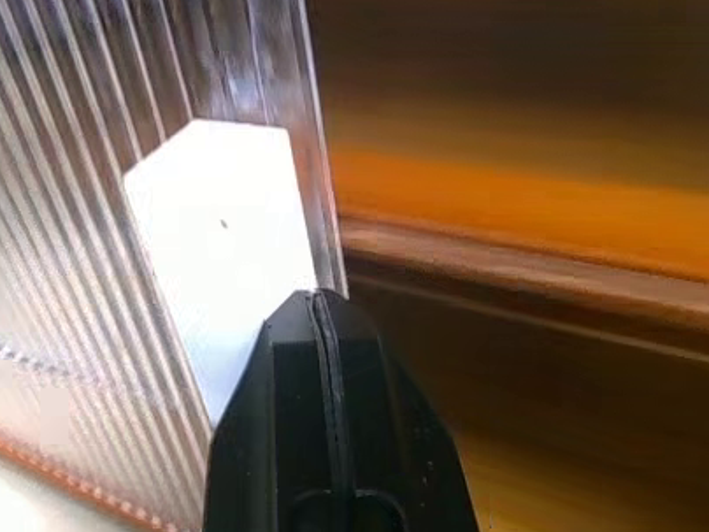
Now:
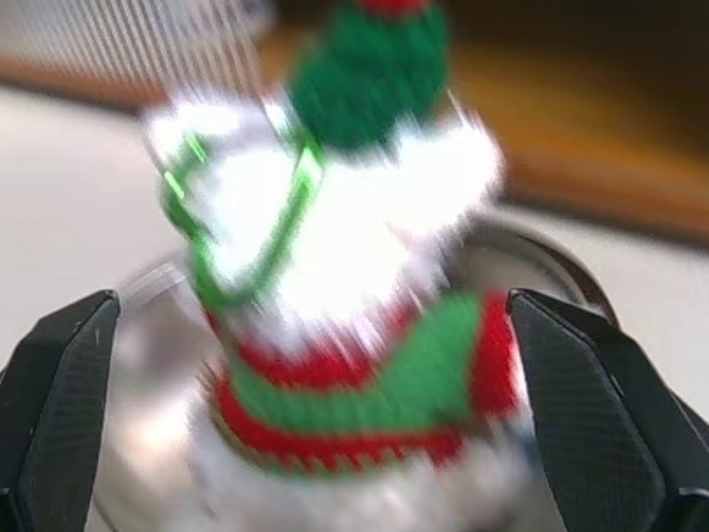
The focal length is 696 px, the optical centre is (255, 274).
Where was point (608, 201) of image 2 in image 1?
out of view
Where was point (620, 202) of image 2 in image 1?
out of view
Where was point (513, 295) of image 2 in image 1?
out of view
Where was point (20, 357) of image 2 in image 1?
on the gripper
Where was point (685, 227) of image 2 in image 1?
out of view
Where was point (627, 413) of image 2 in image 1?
on the gripper
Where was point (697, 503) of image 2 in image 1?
on the gripper
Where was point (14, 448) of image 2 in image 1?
on the gripper
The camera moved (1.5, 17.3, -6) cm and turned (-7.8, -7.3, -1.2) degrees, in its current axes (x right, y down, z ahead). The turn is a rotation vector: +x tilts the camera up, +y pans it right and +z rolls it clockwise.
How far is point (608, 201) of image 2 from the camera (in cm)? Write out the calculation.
In image 1: out of view, so can't triangulate
Depth by eye ≈ 23.8 cm
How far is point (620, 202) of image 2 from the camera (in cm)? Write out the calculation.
In image 1: out of view, so can't triangulate
Depth by eye ≈ 23.6 cm
